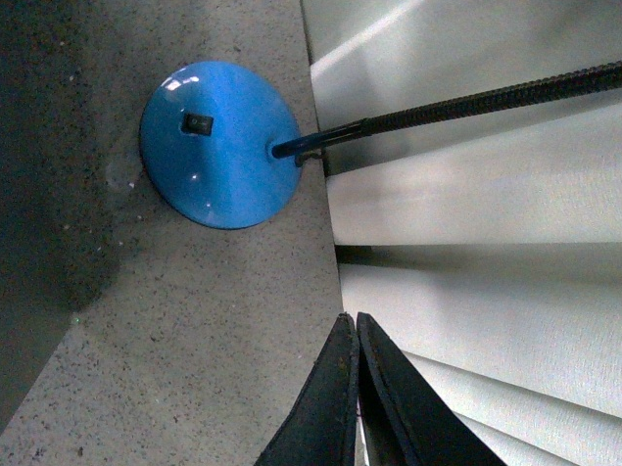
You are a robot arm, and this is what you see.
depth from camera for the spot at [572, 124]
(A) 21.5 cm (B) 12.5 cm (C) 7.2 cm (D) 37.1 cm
A
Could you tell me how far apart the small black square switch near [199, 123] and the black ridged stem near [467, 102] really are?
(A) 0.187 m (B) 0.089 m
A
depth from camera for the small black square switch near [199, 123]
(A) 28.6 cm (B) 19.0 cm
A
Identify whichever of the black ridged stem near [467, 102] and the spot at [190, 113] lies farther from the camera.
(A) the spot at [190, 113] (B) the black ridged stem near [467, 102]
A
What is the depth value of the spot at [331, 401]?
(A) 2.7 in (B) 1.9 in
A
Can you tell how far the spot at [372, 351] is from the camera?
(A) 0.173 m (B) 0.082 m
B
